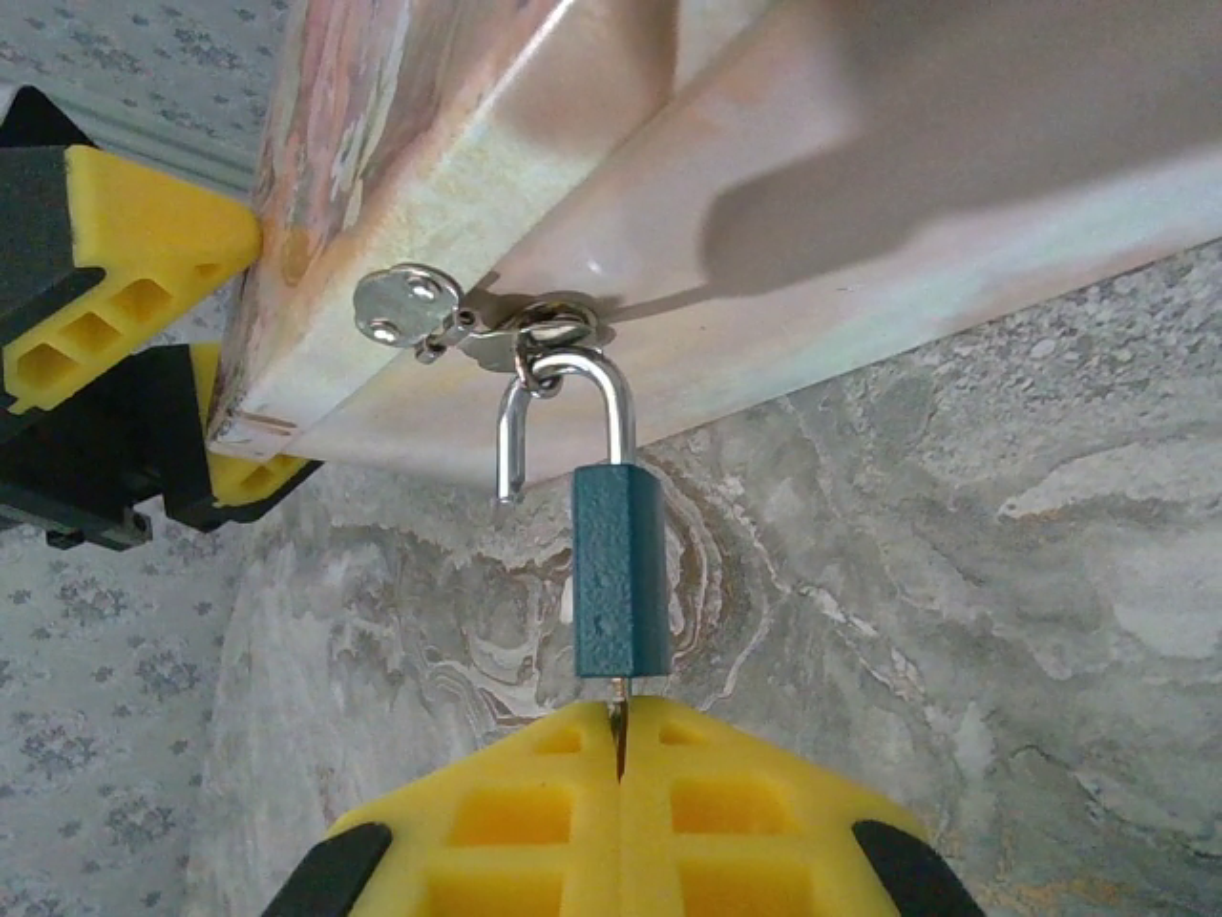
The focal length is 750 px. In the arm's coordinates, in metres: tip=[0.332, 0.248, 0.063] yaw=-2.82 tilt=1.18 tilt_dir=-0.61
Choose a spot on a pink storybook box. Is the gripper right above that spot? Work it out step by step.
Pink storybook box: at (571, 170)
Where the gripper would land: (866, 742)
Gap right in the picture ≈ 0.032 m, ignoring height (the point only appears left of the landing spot because of the viewpoint)
Gap up in the picture ≈ 0.054 m
Picture right, in the arm's axes = (cos(yaw), sin(yaw)) = (cos(-2.82), sin(-2.82)) = (-0.949, -0.316)
Picture up, in the arm's axes = (-sin(yaw), cos(yaw)) = (0.316, -0.949)
Move = gap right · picture right + gap up · picture up = 0.032 · (-0.949, -0.316) + 0.054 · (0.316, -0.949) = (-0.013, -0.061) m
Goal = tip + move = (0.332, 0.248) + (-0.013, -0.061) = (0.319, 0.187) m
Distance to move = √((-0.013)² + (-0.061)²) = 0.062 m
Lined up (within 0.02 m)? 0.062 ≥ 0.02, so no
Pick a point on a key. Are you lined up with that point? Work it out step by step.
Key: at (615, 709)
Where the gripper would land: (866, 742)
Gap right in the picture ≈ 0.006 m, ignoring height (the point only appears left of the landing spot because of the viewpoint)
Gap up in the picture ≈ 0.003 m
Picture right, in the arm's axes = (cos(yaw), sin(yaw)) = (cos(-2.82), sin(-2.82)) = (-0.949, -0.316)
Picture up, in the arm's axes = (-sin(yaw), cos(yaw)) = (0.316, -0.949)
Move = gap right · picture right + gap up · picture up = 0.006 · (-0.949, -0.316) + 0.003 · (0.316, -0.949) = (-0.005, -0.005) m
Goal = tip + move = (0.332, 0.248) + (-0.005, -0.005) = (0.327, 0.243) m
Distance to move = √((-0.005)² + (-0.005)²) = 0.007 m
Lined up (within 0.02 m)? 0.007 < 0.02, so yes
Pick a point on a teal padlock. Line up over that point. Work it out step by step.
Teal padlock: at (621, 575)
Where the gripper would land: (866, 742)
Gap right in the picture ≈ 0.013 m, ignoring height (the point only appears left of the landing spot because of the viewpoint)
Gap up in the picture ≈ 0.018 m
Picture right, in the arm's axes = (cos(yaw), sin(yaw)) = (cos(-2.82), sin(-2.82)) = (-0.949, -0.316)
Picture up, in the arm's axes = (-sin(yaw), cos(yaw)) = (0.316, -0.949)
Move = gap right · picture right + gap up · picture up = 0.013 · (-0.949, -0.316) + 0.018 · (0.316, -0.949) = (-0.007, -0.021) m
Goal = tip + move = (0.332, 0.248) + (-0.007, -0.021) = (0.325, 0.227) m
Distance to move = √((-0.007)² + (-0.021)²) = 0.022 m
Lined up before the move (within 0.02 m)? 0.022 ≥ 0.02, so no
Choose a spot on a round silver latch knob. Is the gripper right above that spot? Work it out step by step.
Round silver latch knob: at (405, 302)
Where the gripper would land: (866, 742)
Gap right in the picture ≈ -0.003 m
Gap up in the picture ≈ 0.056 m
Picture right, in the arm's axes = (cos(yaw), sin(yaw)) = (cos(-2.82), sin(-2.82)) = (-0.949, -0.316)
Picture up, in the arm's axes = (-sin(yaw), cos(yaw)) = (0.316, -0.949)
Move = gap right · picture right + gap up · picture up = -0.003 · (-0.949, -0.316) + 0.056 · (0.316, -0.949) = (0.021, -0.052) m
Goal = tip + move = (0.332, 0.248) + (0.021, -0.052) = (0.353, 0.196) m
Distance to move = √(0.021² + (-0.052)²) = 0.056 m
Lined up (within 0.02 m)? 0.056 ≥ 0.02, so no
